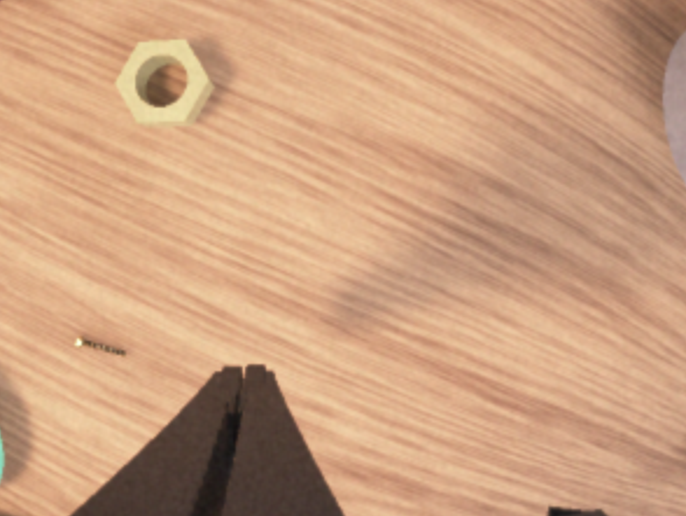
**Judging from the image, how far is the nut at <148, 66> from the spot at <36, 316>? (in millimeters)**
119 millimeters

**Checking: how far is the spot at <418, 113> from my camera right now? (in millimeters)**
218 millimeters

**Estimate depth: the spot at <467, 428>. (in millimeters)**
238 millimeters

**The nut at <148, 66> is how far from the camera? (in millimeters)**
195 millimeters

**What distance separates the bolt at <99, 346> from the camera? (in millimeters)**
213 millimeters

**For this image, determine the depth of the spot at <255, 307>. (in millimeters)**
221 millimeters

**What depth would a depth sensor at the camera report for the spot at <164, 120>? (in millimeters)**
191 millimeters

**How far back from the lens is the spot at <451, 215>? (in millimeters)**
225 millimeters

